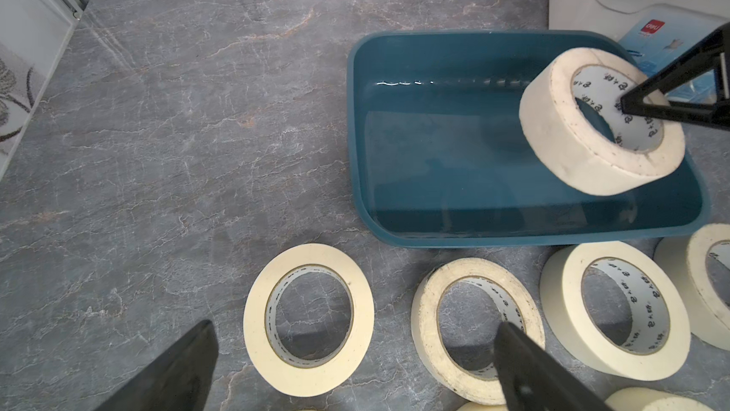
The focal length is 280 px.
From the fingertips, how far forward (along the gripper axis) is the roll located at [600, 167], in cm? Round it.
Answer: The roll located at [600, 167]: 13 cm.
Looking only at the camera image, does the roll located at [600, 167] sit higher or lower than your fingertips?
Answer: The roll located at [600, 167] is higher in the camera image.
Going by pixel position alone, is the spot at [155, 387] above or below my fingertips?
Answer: In the picture, the spot at [155, 387] is below the fingertips.
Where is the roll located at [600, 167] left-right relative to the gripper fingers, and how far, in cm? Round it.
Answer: About 19 cm to the right, I think.
